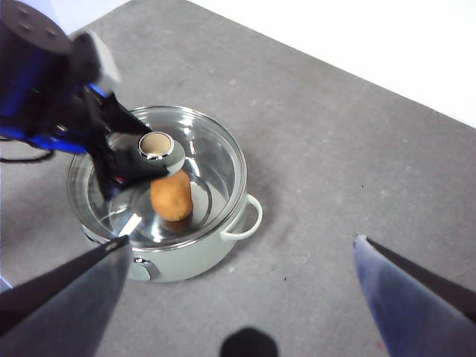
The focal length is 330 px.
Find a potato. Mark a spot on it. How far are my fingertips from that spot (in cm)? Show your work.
Where the fingertips would meet: pixel (243, 242), depth ≈ 13.4 cm
Potato: pixel (171, 193), depth ≈ 49.0 cm
Forward = object depth - fingertip depth = 49.0 - 13.4 = 35.6 cm
Right of the fingertips ≈ -10.6 cm
Down from the fingertips ≈ -0.3 cm
Straight-line distance = √(forward² + right² + down²) = √(35.6² + (-10.6)² + (-0.3)²) = 37.1 cm
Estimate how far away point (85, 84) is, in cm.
30.9
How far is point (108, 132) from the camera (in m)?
0.388
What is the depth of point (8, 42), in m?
0.255
